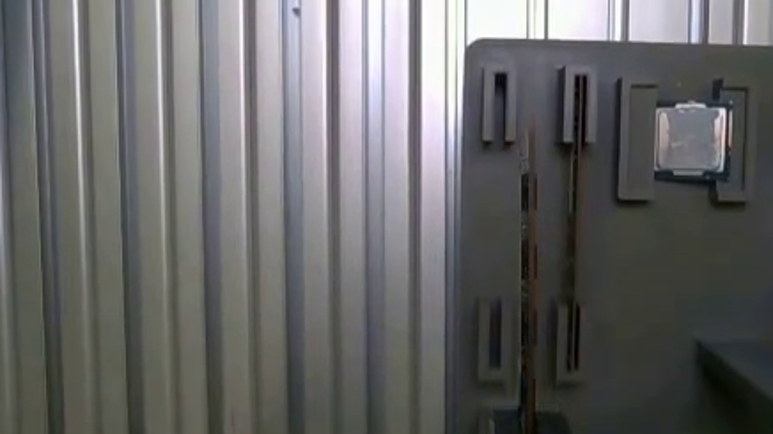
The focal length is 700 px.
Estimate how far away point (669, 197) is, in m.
0.335
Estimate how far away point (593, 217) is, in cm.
33.5
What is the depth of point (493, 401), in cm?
34.3
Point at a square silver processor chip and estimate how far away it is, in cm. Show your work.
Position in the image: (694, 130)
Endpoints: (691, 176), (694, 103)
Span in the image = sqrt((694 - 691)**2 + (176 - 103)**2) = 73 px
Actual span ~ 3.4 cm
Distance = focal length * actual span / span in the image = 700 * 3.4 / 73 = 32.6 cm
